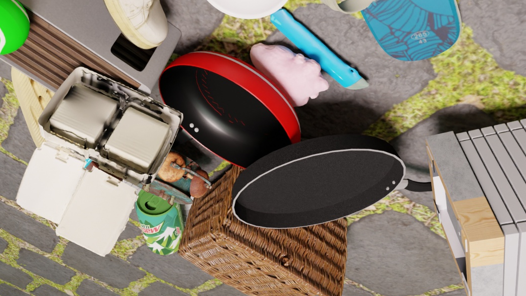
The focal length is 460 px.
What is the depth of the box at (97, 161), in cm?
51.8
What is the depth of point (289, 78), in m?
0.55
